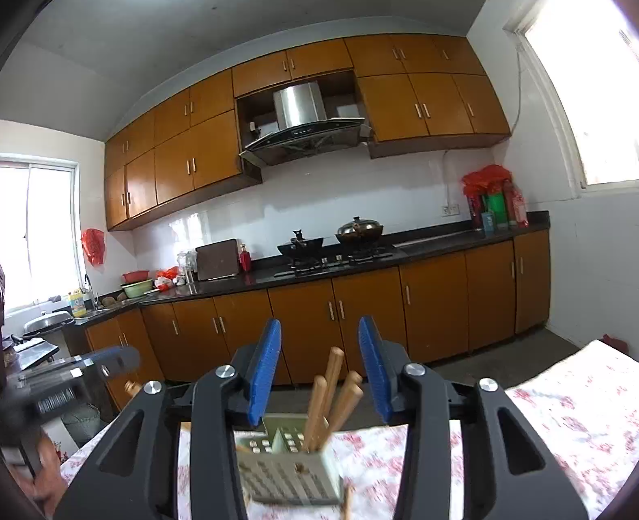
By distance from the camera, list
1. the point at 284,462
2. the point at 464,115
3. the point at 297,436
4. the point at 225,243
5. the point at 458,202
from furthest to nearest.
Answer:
the point at 225,243 → the point at 458,202 → the point at 464,115 → the point at 297,436 → the point at 284,462

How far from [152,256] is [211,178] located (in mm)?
1233

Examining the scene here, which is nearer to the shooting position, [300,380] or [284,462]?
[284,462]

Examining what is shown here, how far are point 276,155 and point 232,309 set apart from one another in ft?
3.616

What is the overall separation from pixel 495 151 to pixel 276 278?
2.036 m

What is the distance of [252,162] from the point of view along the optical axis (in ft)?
5.607

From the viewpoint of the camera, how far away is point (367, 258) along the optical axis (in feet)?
4.679

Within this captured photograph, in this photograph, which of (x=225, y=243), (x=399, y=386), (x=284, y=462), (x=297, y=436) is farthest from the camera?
(x=225, y=243)

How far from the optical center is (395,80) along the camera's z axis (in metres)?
1.362

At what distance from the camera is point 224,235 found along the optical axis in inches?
79.54

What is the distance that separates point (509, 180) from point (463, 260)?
90.6 centimetres

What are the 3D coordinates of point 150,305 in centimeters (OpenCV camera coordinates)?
(-127.6, 34.4, 155.6)

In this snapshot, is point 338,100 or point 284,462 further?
point 338,100

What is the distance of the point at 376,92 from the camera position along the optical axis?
1.392 meters

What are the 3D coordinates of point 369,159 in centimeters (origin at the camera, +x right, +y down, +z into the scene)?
(39.0, -77.6, 181.2)

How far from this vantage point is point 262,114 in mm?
1839

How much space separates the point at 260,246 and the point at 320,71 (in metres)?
1.437

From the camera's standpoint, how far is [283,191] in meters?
1.918

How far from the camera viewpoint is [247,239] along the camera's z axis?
199.4 cm

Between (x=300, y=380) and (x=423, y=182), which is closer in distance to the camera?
(x=300, y=380)

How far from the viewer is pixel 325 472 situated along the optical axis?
199mm

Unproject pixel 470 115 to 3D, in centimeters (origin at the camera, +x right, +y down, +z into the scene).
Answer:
(107.1, -103.1, 132.5)

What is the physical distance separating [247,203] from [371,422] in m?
1.791
